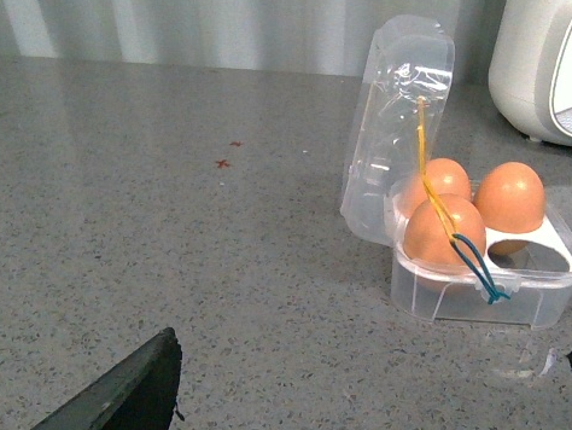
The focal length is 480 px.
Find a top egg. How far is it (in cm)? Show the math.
Pixel: (509, 201)
Opposite edges: (474, 198), (544, 198)
Apparent size = 544 − 474 = 70 px
Actual size ≈ 4.0 cm
Distance = focal length × actual size / apparent size = 480 × 4.0 / 70 = 27.4 cm
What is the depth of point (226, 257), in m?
0.300
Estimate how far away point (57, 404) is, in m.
0.201
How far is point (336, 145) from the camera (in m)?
0.472
